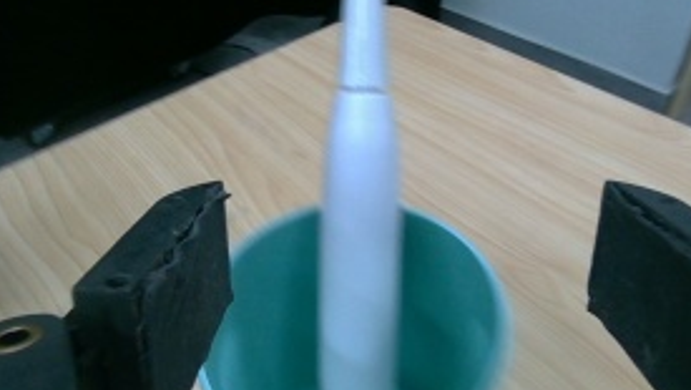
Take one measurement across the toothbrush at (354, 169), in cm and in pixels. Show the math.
Real size: about 2.0 cm
Edge pixels: (327, 169), (398, 169)
Size in pixels = 398 - 327 = 71 px
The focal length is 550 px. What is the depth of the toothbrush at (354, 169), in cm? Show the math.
Distance from the camera = focal length * real size / size in pixels = 550 * 2.0 / 71 = 15.5 cm
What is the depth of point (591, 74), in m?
1.450
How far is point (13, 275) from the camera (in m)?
0.298
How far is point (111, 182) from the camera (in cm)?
35.2
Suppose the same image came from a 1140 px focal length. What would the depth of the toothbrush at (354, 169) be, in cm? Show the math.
Distance from the camera = focal length * real size / size in pixels = 1140 * 2.0 / 71 = 32.1 cm
